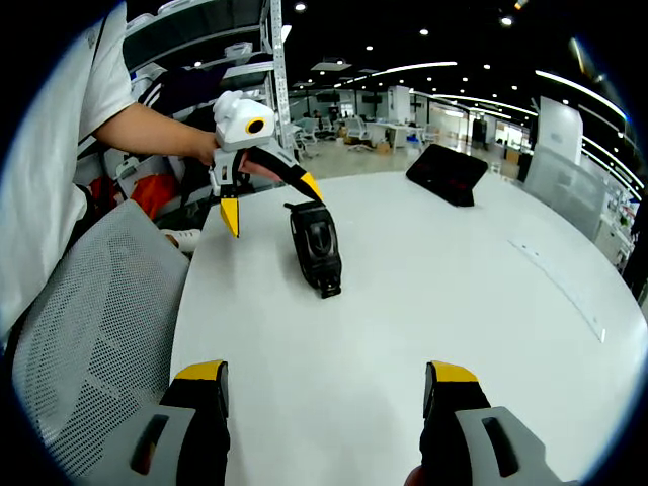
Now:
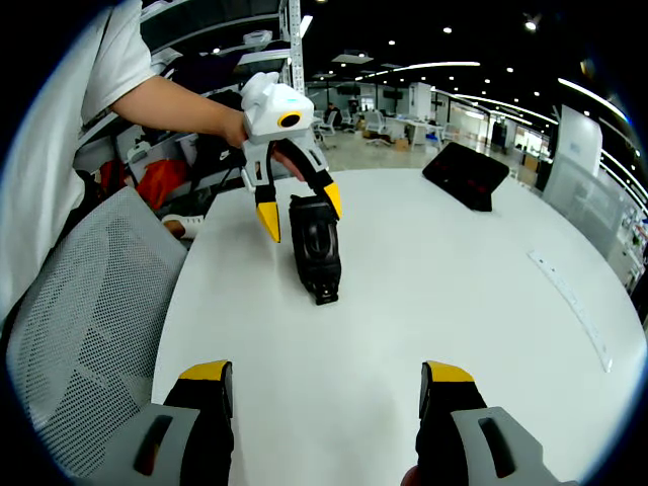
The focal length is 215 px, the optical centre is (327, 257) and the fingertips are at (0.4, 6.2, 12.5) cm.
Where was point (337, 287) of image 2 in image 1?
[339, 281]
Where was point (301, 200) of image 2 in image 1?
[298, 207]
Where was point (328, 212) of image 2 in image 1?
[326, 214]
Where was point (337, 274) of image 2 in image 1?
[338, 270]
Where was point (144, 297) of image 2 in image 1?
[152, 308]
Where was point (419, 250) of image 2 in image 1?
[409, 246]
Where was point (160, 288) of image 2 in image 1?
[166, 298]
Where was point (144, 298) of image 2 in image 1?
[152, 309]
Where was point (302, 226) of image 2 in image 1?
[304, 228]
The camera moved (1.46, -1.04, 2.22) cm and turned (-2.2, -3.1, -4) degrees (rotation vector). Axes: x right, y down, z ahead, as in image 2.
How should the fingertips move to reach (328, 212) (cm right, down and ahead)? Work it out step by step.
Same point in image 1: (326, 214)
Lens distortion: small
Without the rotation = (326, 214) rotated by (2.2, 3.1, 4) degrees = (341, 206)
Shift in x = 341 − 328 = 13 px
Pixels from centre = 341 − 327 = 14 px
Depth = (focal length × move right − pixels from centre × move ahead) ÷ shift = (215 × 1.46 − 14 × 2.22) ÷ 13 = (313.9 − 31.08) ÷ 13 = 282.82 ÷ 13 = 21.8 cm
Right of the camera = (x − centre x) × depth ÷ focal length = (328 − 327) × 21.8 ÷ 215 = 0.1 cm
Down from the camera = (y − centre y) × depth ÷ focal length = (212 − 257) × 21.8 ÷ 215 = -4.6 cm
From the fingertips = (right, down, depth) − fingertips = (0.1, -4.6, 21.8) − (0.4, 6.2, 12.5) = (-0.3, -10.8, 9.3) cm
Between the fingers? no
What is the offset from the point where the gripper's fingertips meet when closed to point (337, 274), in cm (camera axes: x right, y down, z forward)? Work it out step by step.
Same point in image 1: (338, 270)
Lens distortion: small
Without the rotation = (338, 270) rotated by (2.2, 3.1, 4) degrees = (349, 263)
Shift in x = 349 − 337 = 12 px
Pixels from centre = 349 − 327 = 22 px
Depth = (focal length × move right − pixels from centre × move ahead) ÷ shift = (215 × 1.46 − 22 × 2.22) ÷ 12 = (313.9 − 48.84) ÷ 12 = 265.06 ÷ 12 = 22.1 cm
Right of the camera = (x − centre x) × depth ÷ focal length = (337 − 327) × 22.1 ÷ 215 = 1.0 cm
Down from the camera = (y − centre y) × depth ÷ focal length = (274 − 257) × 22.1 ÷ 215 = 1.7 cm
From the fingertips = (right, down, depth) − fingertips = (1.0, 1.7, 22.1) − (0.4, 6.2, 12.5) = (0.6, -4.5, 9.6) cm
Between the fingers? no
